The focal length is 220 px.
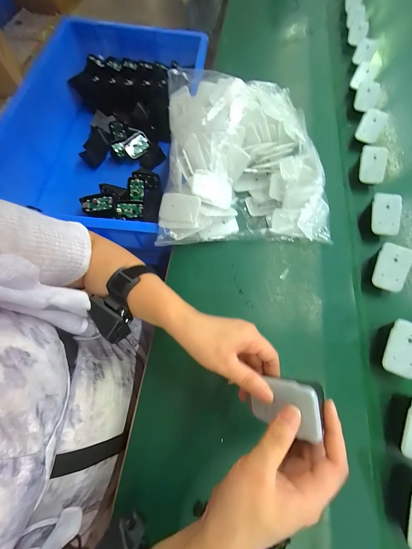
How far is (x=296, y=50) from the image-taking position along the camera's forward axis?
2.093ft

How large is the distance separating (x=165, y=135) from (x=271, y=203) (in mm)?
413

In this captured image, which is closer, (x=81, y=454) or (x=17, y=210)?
(x=17, y=210)

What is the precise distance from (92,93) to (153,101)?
0.202 m

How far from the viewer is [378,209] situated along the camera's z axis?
355 mm

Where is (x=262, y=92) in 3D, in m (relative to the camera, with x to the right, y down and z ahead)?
(0.101, -0.329, 0.393)

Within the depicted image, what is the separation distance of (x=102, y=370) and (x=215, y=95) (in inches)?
18.84

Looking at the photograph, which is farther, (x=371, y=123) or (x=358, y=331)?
(x=371, y=123)

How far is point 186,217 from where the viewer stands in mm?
349

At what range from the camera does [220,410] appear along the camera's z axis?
28.2 centimetres

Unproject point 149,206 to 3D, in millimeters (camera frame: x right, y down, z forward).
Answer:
(-142, -171, 546)

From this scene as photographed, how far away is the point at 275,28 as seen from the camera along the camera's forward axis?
750mm

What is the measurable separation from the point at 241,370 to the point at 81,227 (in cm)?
25.9

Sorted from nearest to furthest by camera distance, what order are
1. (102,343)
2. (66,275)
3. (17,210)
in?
(17,210)
(66,275)
(102,343)

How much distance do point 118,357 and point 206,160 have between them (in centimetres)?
37.0

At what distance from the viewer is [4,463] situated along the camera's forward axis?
0.160m

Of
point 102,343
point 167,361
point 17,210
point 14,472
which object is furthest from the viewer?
point 102,343

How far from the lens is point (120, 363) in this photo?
0.353 meters

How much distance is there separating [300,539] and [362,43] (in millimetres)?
891

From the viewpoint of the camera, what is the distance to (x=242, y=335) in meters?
0.225

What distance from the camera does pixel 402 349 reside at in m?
0.284

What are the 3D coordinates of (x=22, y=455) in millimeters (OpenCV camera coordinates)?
(-144, 142, 170)

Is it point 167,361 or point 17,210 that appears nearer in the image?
point 17,210
